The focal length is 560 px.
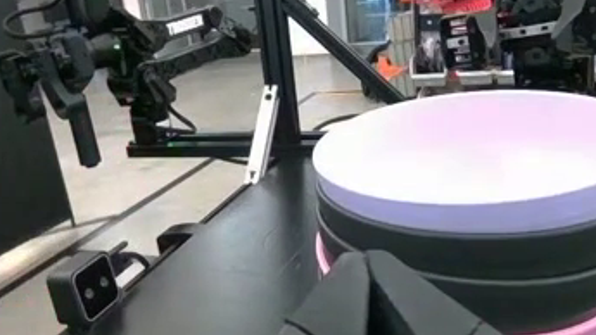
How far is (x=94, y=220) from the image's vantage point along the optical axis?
299.5cm

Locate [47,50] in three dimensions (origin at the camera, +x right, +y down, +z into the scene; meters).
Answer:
(-0.374, -0.174, 0.837)

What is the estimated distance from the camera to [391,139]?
31.6 centimetres

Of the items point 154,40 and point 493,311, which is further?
point 154,40

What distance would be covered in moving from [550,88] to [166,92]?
0.584 meters

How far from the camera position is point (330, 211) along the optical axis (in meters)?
0.240

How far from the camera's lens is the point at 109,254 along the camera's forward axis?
473mm

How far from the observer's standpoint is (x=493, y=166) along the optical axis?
1.035ft

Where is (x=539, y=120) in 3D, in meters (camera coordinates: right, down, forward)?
(0.129, -0.025, 0.295)

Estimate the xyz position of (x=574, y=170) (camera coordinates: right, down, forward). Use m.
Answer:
(0.140, 0.001, 0.278)

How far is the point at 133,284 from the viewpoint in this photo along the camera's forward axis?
1.670 ft

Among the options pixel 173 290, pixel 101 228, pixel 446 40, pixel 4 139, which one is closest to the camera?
pixel 173 290

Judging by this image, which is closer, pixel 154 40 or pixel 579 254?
pixel 579 254

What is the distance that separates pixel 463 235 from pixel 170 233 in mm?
463

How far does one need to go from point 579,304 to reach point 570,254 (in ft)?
0.078

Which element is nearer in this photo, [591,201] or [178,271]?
[591,201]

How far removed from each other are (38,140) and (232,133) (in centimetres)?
198.9

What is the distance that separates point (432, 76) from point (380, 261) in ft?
8.101

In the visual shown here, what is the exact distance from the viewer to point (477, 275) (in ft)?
0.671

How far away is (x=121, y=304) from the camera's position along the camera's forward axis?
0.481 m

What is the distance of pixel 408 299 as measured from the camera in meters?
0.081

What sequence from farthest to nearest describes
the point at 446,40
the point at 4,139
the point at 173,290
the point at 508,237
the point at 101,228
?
the point at 101,228 > the point at 4,139 > the point at 446,40 > the point at 173,290 > the point at 508,237

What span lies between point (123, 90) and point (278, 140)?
11.36 inches
